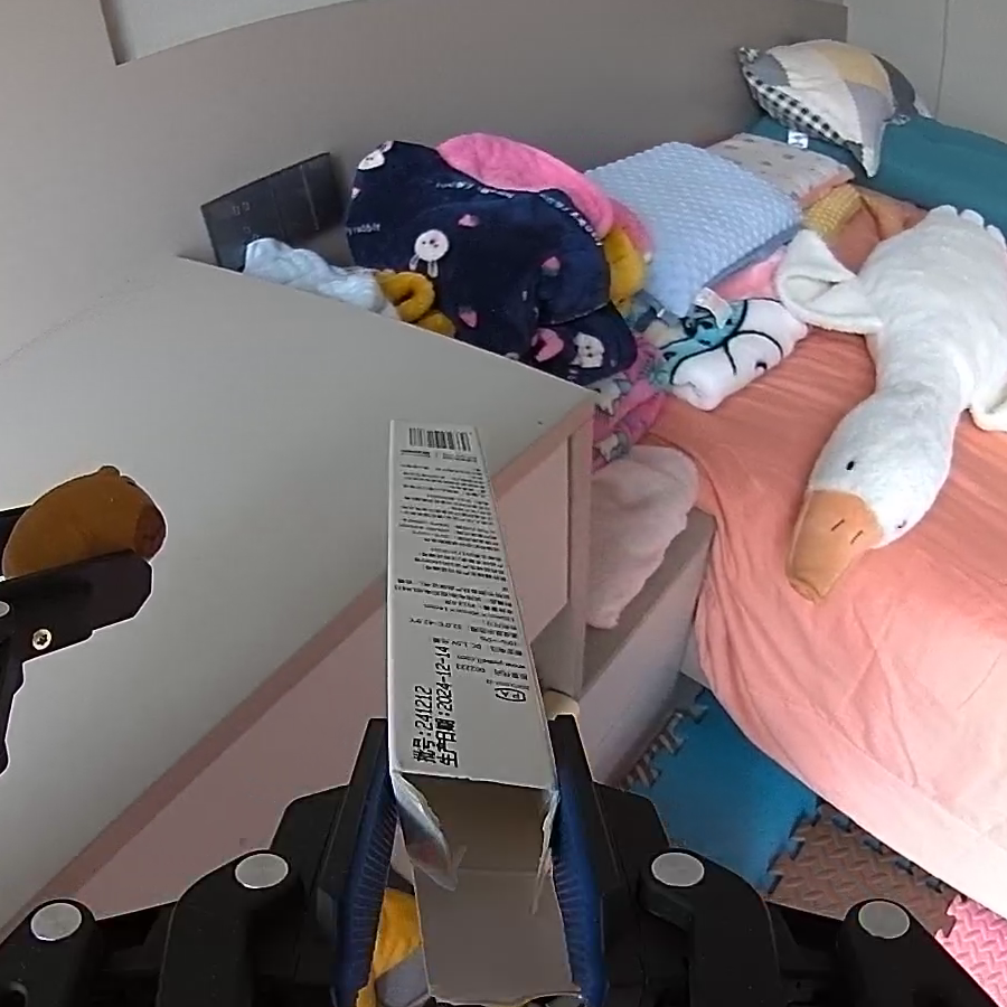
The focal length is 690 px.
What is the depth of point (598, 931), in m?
0.07
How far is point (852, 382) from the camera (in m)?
0.78
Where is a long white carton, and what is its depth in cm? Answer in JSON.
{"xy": [462, 694], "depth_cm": 11.6}
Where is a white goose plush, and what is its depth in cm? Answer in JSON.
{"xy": [934, 304], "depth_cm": 69.4}
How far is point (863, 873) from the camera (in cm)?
81.3
